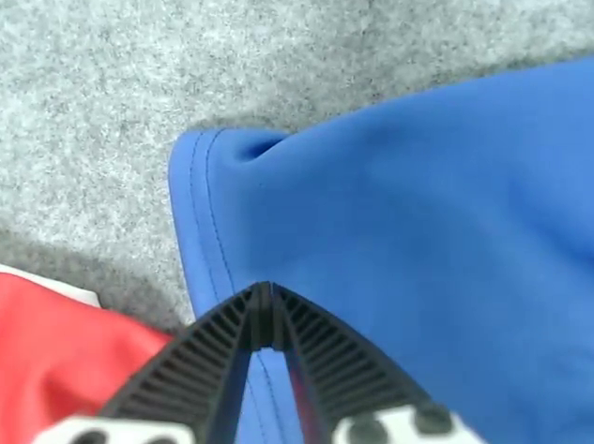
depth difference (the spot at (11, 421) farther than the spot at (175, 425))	6.1 centimeters.
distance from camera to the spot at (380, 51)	15.3 centimeters.
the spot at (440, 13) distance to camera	15.1 centimeters.
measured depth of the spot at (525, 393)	14.5 centimeters.
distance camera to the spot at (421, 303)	14.7 centimeters.
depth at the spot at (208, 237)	13.7 centimeters.
